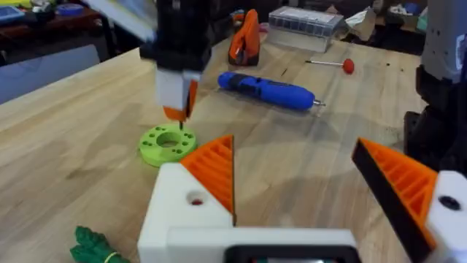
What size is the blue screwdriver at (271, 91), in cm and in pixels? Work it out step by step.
Actual size ≈ 23.0 cm
Opposite edges: (218, 78), (325, 105)
Size in the image = √((325 - 218)² + (105 - 78)²) = 110 px
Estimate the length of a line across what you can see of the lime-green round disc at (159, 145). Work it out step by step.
Actual size ≈ 8.6 cm
Opposite edges: (140, 151), (194, 136)
Size in the image = √((194 - 140)² + (151 - 136)²) = 56 px
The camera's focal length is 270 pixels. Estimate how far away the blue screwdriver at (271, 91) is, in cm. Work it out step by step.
Distance = focal length · actual size / size in the image = 270 · 23.0 / 110 = 56.5 cm
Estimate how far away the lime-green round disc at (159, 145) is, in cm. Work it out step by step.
Distance = focal length · actual size / size in the image = 270 · 8.6 / 56 = 41.5 cm
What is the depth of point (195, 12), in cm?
26.5
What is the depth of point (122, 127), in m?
0.467
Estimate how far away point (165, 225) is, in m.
0.117
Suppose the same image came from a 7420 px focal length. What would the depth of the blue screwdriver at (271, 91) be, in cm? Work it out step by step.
Distance = focal length · actual size / size in the image = 7420 · 23.0 / 110 = 1551.5 cm
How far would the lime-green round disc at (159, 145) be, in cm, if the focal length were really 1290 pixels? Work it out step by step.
Distance = focal length · actual size / size in the image = 1290 · 8.6 / 56 = 198.1 cm
